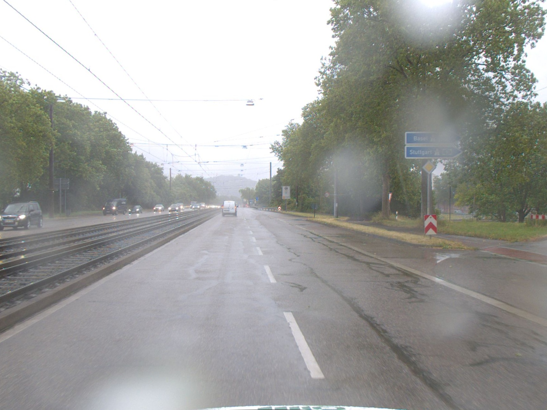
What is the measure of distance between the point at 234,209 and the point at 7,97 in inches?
1048

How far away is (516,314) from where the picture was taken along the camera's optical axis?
8.02m

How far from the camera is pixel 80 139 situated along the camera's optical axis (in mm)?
79359

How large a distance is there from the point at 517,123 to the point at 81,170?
5839cm

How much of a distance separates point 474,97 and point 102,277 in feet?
90.9

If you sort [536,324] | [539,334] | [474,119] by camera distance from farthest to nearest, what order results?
1. [474,119]
2. [536,324]
3. [539,334]

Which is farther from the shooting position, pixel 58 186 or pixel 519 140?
pixel 58 186

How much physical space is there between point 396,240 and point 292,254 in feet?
27.4

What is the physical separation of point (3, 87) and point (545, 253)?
4565 cm

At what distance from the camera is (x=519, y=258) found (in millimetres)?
16690

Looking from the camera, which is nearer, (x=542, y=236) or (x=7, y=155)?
(x=542, y=236)

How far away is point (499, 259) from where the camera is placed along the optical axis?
1623cm

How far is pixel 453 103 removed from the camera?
29.2m

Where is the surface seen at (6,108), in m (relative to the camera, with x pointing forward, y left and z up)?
(48.34, 23.42, 8.04)

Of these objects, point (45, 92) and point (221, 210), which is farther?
point (45, 92)

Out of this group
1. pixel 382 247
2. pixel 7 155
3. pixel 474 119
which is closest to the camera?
pixel 382 247

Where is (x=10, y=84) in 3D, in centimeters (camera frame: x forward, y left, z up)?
(4782, 2280, 996)

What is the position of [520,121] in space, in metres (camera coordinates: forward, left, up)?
(36.01, -16.11, 5.17)

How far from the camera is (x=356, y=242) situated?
22.9m

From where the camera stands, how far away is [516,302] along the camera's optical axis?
352 inches

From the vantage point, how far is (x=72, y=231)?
1216 inches

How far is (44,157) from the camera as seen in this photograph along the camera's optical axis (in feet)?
198

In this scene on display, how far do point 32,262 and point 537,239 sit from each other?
870 inches
